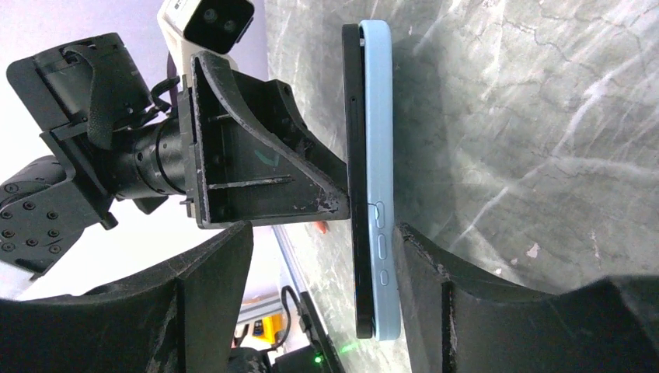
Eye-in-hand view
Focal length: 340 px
Relative to the camera, the pale blue phone case near x=381, y=155 sits at a depth of 0.147 meters.
Of the surface at x=543, y=231 and the surface at x=468, y=286, the more remote from the camera is the surface at x=543, y=231.
The surface at x=424, y=312 is at a depth of 0.095 meters.
Measured point to point, the surface at x=43, y=40 and the pale blue phone case near x=381, y=155 are 0.448 meters apart.
Looking through the camera, the surface at x=99, y=240 is about 0.544 meters away.
Comparing how far the surface at x=203, y=277 and the surface at x=195, y=115 are from the camera, the nearer is the surface at x=203, y=277.
From the surface at x=468, y=286 to the surface at x=99, y=240 it is 0.630 meters.
The distance between the camera and the surface at x=43, y=40 comes out to 0.379 meters.
